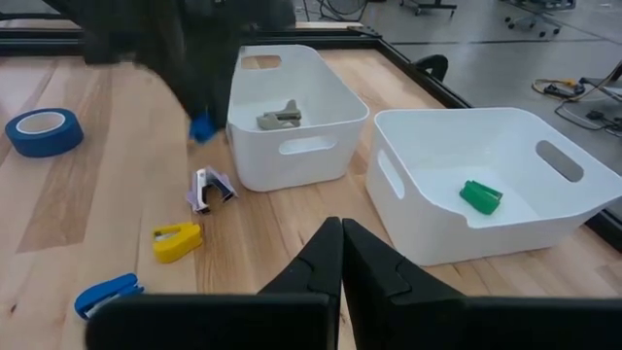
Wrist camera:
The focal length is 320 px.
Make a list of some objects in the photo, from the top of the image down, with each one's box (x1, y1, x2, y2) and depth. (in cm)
- white plastic bin: [227, 45, 368, 192], 38.7 cm
- white plastic bin: [366, 108, 622, 265], 37.4 cm
- blue tape roll: [5, 108, 84, 158], 33.2 cm
- purple staple remover: [187, 166, 238, 214], 32.3 cm
- yellow stapler: [153, 223, 202, 263], 25.7 cm
- blue stapler: [74, 273, 144, 320], 21.6 cm

